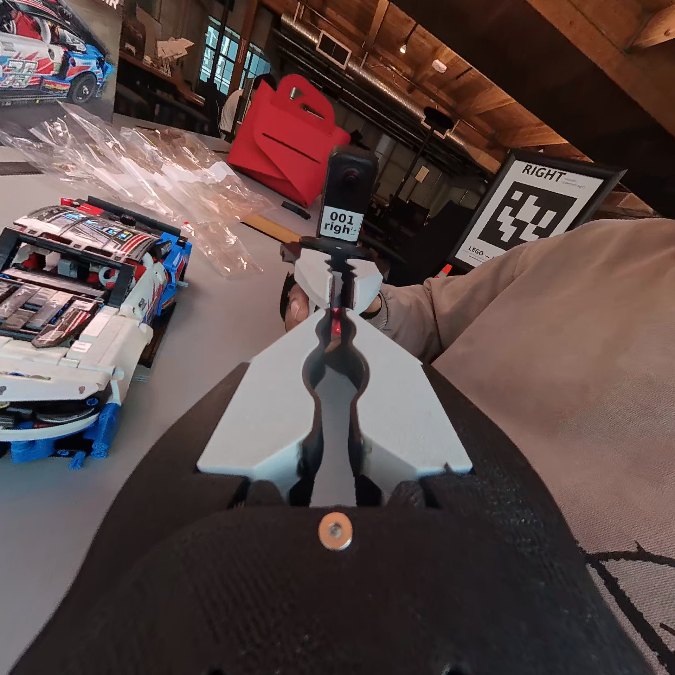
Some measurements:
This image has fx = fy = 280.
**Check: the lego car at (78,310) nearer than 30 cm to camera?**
Yes.

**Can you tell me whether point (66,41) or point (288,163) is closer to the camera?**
Point (66,41).

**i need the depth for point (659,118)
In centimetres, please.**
311.2 cm.

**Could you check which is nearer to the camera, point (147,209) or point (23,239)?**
Point (23,239).

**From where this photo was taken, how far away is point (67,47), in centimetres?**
40.9 cm.

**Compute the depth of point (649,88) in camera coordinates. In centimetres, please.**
299.4 cm.

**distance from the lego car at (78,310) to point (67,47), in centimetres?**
51.1 cm.

